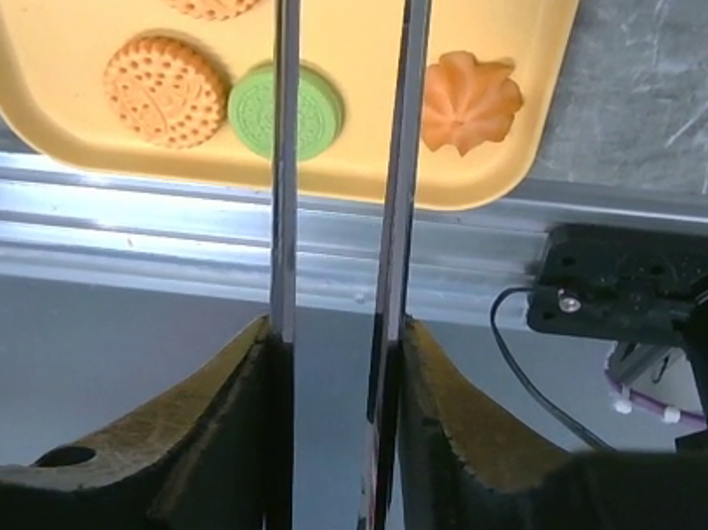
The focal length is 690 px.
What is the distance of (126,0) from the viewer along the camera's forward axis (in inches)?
9.89

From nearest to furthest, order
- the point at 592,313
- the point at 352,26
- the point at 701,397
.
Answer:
1. the point at 352,26
2. the point at 701,397
3. the point at 592,313

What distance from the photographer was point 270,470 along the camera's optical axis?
12.2 cm

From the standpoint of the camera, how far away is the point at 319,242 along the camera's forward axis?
0.337 meters

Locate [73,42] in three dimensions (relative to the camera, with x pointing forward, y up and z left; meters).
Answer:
(0.267, 0.088, 0.110)

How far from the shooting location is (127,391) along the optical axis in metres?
0.461

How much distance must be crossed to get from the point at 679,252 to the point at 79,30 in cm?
26.9

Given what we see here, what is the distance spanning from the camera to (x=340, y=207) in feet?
1.043

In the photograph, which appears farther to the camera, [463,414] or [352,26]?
[352,26]

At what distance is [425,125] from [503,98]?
32 mm

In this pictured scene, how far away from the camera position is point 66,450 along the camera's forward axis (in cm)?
7.7

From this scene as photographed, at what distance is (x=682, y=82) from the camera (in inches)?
9.86

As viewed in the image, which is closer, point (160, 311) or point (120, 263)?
point (120, 263)

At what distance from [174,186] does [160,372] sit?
0.161 meters

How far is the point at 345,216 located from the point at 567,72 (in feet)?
0.390

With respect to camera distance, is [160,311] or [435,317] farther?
[160,311]

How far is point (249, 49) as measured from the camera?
26.0 centimetres

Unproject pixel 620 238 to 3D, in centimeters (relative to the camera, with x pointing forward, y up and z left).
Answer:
(30.5, 1.2, -11.9)

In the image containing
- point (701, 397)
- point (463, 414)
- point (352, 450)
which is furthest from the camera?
point (352, 450)

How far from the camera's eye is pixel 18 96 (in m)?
0.285

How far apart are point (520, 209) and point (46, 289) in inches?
10.48

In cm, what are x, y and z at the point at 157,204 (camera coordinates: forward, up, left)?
(33.0, 2.9, 9.5)

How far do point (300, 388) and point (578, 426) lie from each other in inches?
6.74
